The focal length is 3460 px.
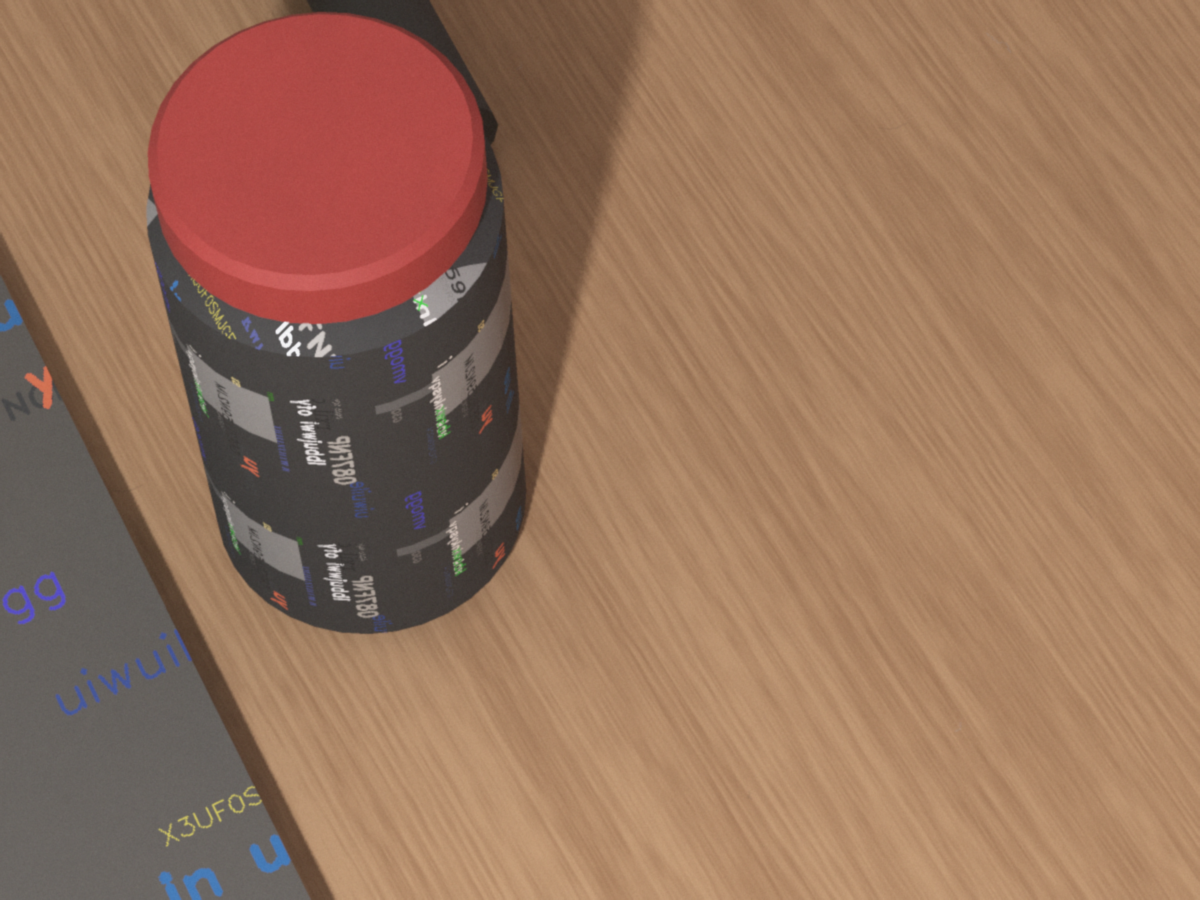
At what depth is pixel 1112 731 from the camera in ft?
2.318

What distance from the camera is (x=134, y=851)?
2.239ft

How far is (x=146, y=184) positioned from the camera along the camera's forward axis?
2.551ft

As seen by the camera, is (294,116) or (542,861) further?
(542,861)

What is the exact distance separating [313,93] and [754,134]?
0.181 m

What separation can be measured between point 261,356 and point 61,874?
0.125 m

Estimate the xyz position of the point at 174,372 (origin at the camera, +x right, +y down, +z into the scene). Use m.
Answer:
(-0.093, -0.017, 0.753)

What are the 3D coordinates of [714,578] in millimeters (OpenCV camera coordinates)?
(24, 27, 726)

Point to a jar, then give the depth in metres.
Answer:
(342, 317), 0.612 metres

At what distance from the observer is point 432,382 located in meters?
0.638

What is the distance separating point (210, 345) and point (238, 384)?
0.010 m

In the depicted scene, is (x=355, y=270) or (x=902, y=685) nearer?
(x=355, y=270)

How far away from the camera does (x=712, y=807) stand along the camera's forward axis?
0.700 metres

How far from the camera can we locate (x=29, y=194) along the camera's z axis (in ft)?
2.549

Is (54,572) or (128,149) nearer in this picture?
(54,572)

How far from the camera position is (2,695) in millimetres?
700

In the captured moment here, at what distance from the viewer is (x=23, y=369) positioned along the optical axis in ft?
2.420
